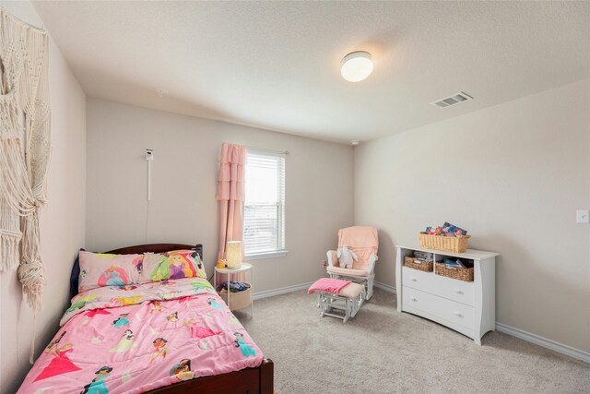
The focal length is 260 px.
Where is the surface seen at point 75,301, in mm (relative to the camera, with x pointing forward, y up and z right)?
(2062, -814, -1717)

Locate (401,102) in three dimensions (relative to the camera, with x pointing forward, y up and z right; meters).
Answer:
(2.83, 1.01, 1.14)

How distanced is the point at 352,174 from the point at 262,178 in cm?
173

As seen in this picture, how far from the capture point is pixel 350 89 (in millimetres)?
2535

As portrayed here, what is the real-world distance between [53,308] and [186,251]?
1.17 m

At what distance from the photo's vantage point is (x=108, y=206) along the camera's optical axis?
2.84m

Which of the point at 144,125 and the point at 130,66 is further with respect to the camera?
the point at 144,125

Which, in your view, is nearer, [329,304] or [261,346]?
[261,346]

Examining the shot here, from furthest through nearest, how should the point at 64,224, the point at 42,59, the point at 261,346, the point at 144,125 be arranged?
the point at 144,125, the point at 261,346, the point at 64,224, the point at 42,59

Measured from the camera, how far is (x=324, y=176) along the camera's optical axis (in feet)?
14.3

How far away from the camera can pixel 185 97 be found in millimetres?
2738

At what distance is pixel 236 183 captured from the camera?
3430 millimetres

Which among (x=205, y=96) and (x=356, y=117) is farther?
(x=356, y=117)

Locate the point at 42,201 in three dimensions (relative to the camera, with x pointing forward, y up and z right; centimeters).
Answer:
(145, -3, -138)

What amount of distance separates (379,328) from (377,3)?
2882mm

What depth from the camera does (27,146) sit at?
1.36 metres

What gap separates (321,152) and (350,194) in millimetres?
936

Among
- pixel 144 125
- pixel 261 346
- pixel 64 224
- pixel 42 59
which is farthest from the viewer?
pixel 144 125

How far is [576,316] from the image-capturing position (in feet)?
7.66

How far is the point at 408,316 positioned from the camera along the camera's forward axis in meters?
3.15

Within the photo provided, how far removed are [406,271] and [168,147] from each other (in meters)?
3.25

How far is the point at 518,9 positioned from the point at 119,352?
116 inches

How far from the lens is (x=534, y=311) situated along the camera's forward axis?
2582 mm
